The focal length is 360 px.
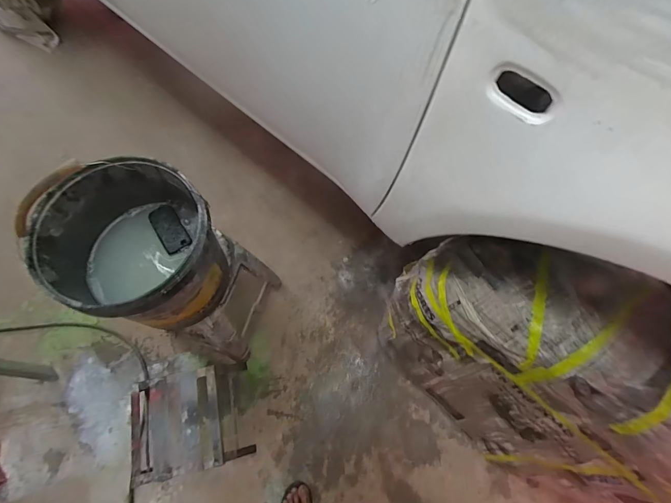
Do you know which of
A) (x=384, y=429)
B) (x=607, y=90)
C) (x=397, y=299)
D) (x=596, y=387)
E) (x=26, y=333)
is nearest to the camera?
(x=607, y=90)

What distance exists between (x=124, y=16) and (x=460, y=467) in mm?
1776

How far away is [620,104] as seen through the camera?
0.372m

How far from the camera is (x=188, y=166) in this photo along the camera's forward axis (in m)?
1.579

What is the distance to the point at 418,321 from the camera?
2.996 ft

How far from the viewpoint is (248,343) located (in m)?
1.310

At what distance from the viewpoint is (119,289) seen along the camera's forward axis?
2.388 feet

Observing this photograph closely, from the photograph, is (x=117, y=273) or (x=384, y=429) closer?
(x=117, y=273)

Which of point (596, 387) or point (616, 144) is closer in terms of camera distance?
point (616, 144)

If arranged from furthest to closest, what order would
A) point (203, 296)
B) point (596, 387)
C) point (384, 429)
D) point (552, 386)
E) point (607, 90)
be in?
point (384, 429) → point (203, 296) → point (552, 386) → point (596, 387) → point (607, 90)

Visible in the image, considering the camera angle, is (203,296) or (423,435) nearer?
(203,296)

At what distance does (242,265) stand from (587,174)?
2.717 ft

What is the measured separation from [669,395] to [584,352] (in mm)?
128

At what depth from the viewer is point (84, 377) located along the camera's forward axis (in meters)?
1.078

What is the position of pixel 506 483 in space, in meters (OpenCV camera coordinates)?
(0.566, 0.768, 1.199)

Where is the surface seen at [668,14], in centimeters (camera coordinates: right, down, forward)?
(28.9, -20.6, 31.7)

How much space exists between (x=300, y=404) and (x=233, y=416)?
0.832ft

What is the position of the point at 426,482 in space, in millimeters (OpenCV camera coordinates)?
(296, 753, 1175)

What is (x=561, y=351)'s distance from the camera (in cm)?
63.3

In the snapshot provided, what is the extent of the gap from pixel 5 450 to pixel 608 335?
1387mm

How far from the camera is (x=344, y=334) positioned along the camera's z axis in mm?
1381

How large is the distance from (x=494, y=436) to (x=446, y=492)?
268 mm

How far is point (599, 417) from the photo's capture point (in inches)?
25.68
